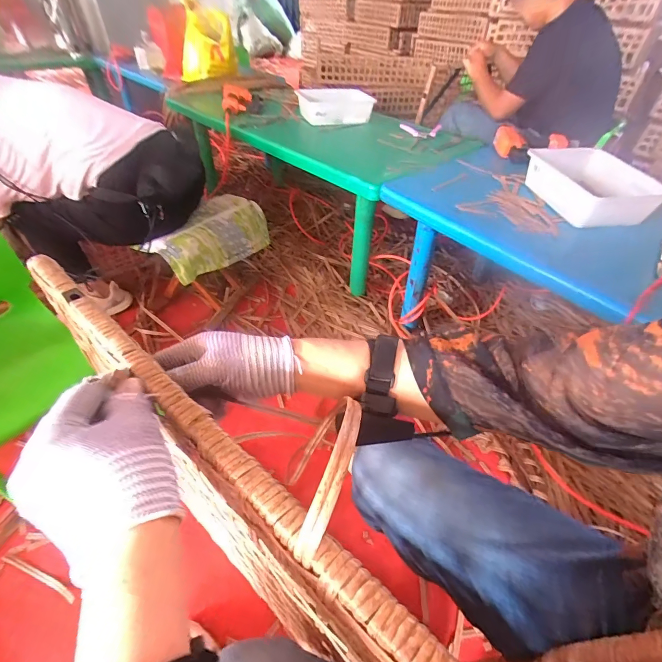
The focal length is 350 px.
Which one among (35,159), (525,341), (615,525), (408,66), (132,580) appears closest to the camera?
(132,580)

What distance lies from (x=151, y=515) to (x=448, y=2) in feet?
9.46

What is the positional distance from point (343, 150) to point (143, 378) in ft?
3.89

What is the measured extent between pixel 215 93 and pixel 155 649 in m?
1.81

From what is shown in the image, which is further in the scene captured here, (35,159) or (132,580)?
(35,159)

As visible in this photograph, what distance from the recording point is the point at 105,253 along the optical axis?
1265mm

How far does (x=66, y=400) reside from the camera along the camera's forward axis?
228mm

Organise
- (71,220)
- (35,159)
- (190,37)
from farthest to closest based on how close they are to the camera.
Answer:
1. (190,37)
2. (71,220)
3. (35,159)

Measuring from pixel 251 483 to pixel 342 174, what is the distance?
3.047 ft

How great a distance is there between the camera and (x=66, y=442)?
0.654 ft

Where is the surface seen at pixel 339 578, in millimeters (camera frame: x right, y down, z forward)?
(5, 133, 187)

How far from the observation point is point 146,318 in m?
1.23

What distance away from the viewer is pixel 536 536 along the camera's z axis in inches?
13.93

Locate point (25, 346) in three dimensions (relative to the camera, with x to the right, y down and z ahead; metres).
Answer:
(-0.681, 0.035, 0.777)

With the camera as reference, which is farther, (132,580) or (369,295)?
(369,295)

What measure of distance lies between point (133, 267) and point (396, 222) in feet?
3.78

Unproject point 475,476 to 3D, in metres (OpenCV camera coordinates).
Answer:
(0.167, 0.169, 0.405)

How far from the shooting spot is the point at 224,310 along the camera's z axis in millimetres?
1254

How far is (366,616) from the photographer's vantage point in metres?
0.18

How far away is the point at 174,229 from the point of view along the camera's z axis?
1.01 m

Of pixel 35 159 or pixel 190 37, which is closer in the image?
pixel 35 159

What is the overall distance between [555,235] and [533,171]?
0.612ft

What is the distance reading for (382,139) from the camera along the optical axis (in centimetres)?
120.4
